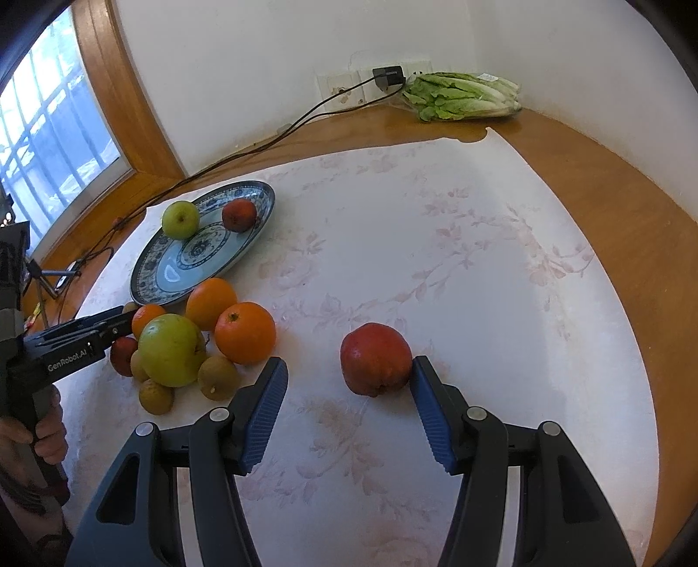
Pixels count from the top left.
in this photo, which way does the large green apple @ (171, 350) have to slide to end up at the red pomegranate @ (376, 359): right or left?
=> Right.
From what you can see, is the red pomegranate @ (376, 359) too wide to fit between fingers opened to 10 mm? Return a boolean.
=> True
